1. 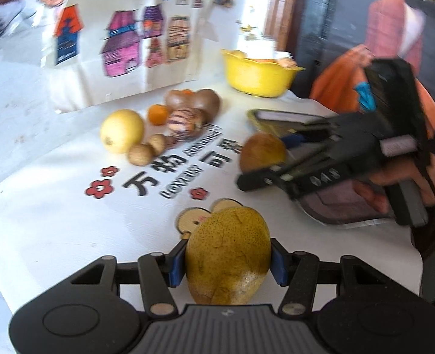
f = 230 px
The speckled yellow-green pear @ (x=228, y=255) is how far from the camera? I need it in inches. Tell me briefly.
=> About 4.5 inches from the camera.
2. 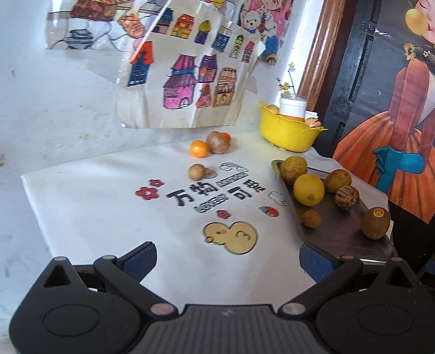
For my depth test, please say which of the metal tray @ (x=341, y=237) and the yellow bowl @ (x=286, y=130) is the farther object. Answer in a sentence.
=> The yellow bowl is the more distant one.
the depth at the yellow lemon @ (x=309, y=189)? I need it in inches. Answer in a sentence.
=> It's about 13.8 inches away.
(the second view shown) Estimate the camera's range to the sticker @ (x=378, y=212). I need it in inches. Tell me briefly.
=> Somewhere near 12.0 inches.
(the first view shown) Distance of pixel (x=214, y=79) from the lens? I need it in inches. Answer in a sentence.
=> I'd estimate 23.2 inches.
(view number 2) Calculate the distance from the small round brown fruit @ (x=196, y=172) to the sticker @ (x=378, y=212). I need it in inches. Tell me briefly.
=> About 12.4 inches.
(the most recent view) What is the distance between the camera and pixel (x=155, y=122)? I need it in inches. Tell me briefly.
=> Estimated at 15.7 inches.
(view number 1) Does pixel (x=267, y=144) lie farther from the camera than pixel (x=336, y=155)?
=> Yes
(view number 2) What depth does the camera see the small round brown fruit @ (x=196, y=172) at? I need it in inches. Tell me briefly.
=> 13.7 inches, roughly.
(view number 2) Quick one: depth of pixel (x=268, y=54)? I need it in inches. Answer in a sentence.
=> It's 23.3 inches away.
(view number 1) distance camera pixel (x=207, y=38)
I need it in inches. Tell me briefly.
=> Around 19.0 inches.
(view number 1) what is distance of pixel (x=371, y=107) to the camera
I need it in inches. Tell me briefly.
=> Roughly 28.5 inches.
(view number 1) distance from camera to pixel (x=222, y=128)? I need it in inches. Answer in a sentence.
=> It's roughly 14.5 inches from the lens.
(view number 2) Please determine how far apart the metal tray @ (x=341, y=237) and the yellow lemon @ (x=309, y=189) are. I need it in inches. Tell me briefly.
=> About 3.8 inches apart.
